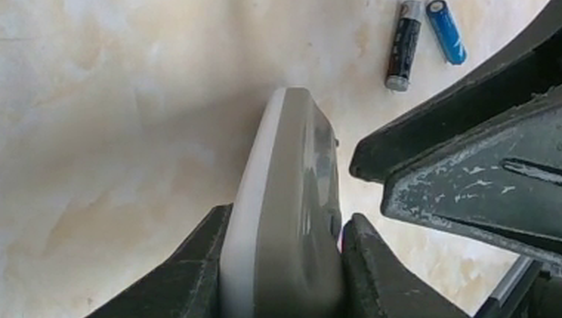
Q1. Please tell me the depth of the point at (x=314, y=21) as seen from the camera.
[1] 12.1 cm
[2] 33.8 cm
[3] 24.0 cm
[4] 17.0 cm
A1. [3] 24.0 cm

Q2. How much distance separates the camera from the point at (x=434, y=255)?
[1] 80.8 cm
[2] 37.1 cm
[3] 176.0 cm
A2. [2] 37.1 cm

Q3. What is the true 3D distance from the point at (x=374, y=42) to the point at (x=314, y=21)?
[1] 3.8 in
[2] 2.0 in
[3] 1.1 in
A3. [2] 2.0 in

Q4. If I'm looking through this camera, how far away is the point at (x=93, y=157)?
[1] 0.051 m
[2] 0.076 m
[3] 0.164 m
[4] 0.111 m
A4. [3] 0.164 m

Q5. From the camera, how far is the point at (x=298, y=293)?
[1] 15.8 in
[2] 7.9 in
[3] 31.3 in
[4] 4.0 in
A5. [4] 4.0 in

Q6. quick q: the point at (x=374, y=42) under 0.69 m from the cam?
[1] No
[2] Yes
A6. [2] Yes

